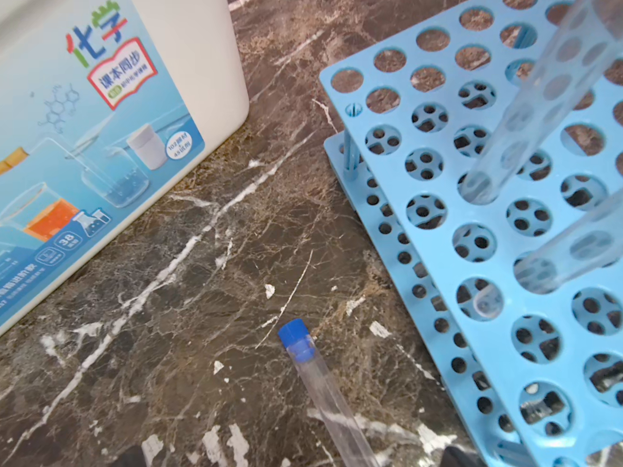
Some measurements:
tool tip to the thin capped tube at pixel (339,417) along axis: 5 cm.
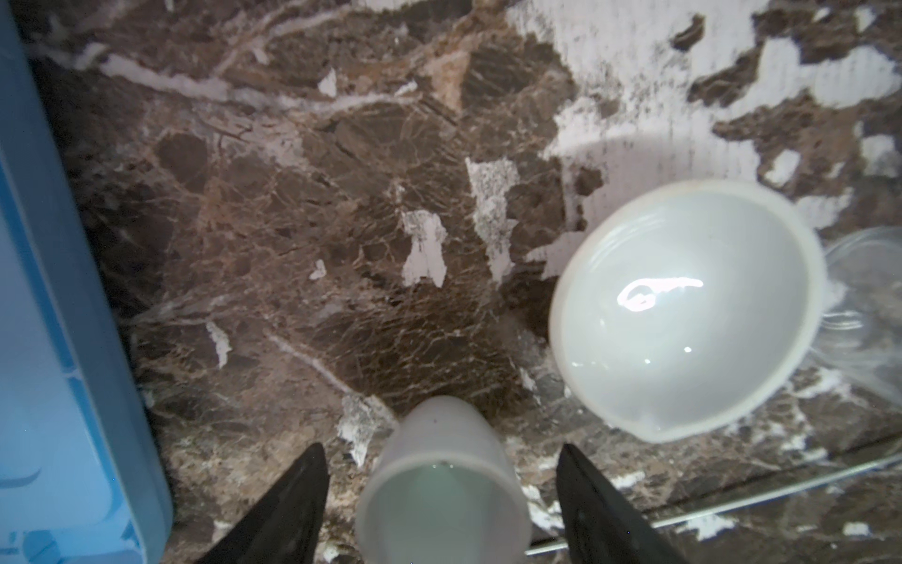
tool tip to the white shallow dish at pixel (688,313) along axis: 1 cm.
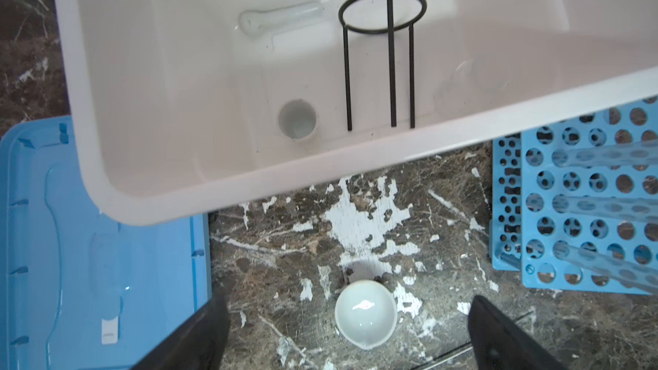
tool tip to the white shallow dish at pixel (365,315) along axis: 11 cm.
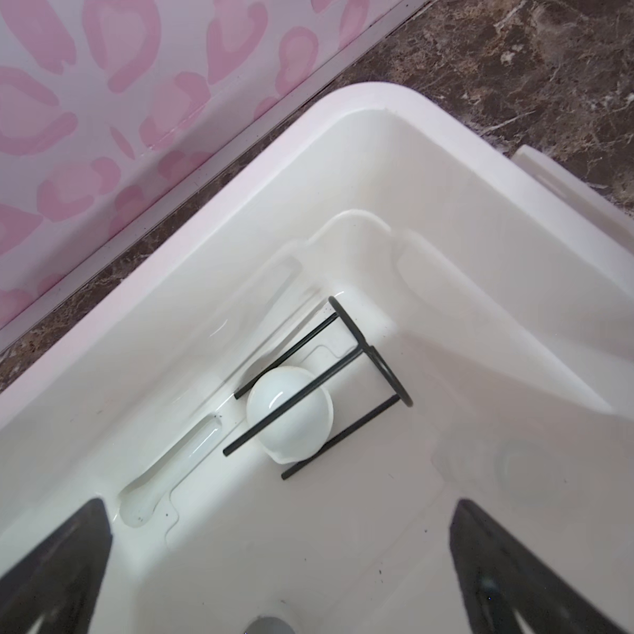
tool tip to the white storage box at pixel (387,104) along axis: 11 cm.
